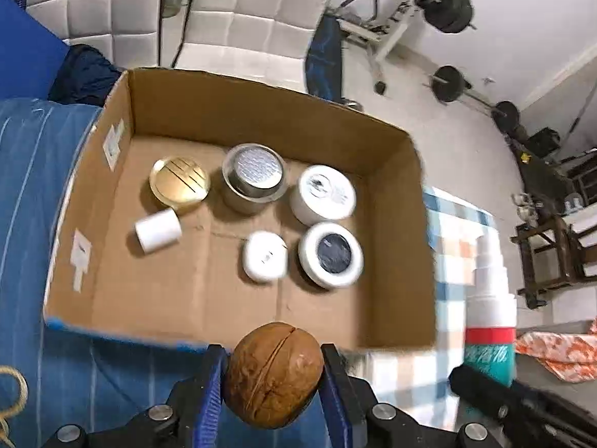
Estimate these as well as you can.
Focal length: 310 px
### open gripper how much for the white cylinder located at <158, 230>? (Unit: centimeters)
I'd put it at 4.4 cm.

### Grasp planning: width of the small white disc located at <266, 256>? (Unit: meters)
Somewhere near 0.048 m.

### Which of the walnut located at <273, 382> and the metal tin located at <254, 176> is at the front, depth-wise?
I'd say the walnut.

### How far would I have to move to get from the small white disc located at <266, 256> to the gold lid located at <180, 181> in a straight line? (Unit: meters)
I'd say 0.118 m.

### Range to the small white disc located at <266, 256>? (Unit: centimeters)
The small white disc located at <266, 256> sits about 31.8 cm away.

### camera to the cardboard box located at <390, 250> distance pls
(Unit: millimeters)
The cardboard box located at <390, 250> sits about 311 mm away.

